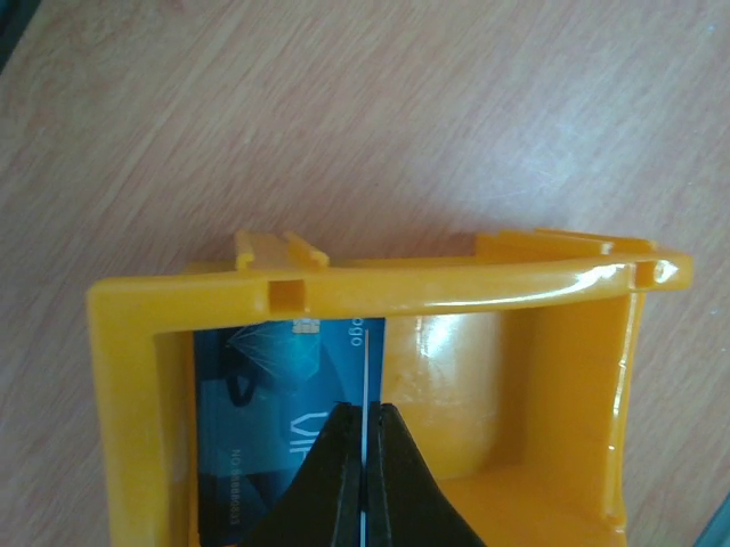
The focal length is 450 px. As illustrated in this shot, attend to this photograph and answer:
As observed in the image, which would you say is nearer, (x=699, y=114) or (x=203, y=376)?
(x=203, y=376)

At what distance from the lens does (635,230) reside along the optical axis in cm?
20.6

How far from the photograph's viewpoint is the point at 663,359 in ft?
0.743

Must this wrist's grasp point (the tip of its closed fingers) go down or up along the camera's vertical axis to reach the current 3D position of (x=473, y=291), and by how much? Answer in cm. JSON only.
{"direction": "up", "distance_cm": 2.9}

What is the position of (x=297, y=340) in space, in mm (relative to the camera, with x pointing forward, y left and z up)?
(136, 20, -21)

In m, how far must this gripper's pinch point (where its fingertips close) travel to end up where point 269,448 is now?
0.053

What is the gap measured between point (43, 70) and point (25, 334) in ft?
0.272

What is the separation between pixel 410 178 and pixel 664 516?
0.244 m

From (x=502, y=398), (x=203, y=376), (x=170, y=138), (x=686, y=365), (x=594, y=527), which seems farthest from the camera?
(x=686, y=365)

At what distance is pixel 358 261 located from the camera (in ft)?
0.559

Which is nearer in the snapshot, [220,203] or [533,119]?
[220,203]

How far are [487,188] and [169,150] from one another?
0.393 ft

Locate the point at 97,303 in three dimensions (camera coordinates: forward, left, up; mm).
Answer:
(77, 46, -6)

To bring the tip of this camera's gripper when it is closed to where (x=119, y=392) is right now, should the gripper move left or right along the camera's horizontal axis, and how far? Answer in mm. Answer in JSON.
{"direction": "left", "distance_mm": 45}

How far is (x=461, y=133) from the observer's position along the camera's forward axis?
174mm

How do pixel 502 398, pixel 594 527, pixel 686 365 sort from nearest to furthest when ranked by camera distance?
pixel 594 527
pixel 502 398
pixel 686 365

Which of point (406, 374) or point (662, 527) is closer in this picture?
point (406, 374)

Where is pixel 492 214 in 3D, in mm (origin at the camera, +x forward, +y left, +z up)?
(184, -54, 23)

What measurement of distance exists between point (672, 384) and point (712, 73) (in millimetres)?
153

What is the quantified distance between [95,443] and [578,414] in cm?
17.9

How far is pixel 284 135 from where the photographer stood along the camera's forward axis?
155 millimetres

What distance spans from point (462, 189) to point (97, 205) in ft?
0.429

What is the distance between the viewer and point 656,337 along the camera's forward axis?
0.730 feet

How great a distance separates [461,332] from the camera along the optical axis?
0.618 feet

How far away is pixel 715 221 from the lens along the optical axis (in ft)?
0.720

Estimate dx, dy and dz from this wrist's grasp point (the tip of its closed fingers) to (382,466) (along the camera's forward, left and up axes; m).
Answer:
(-0.028, -0.003, 0.004)

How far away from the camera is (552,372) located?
0.183 meters
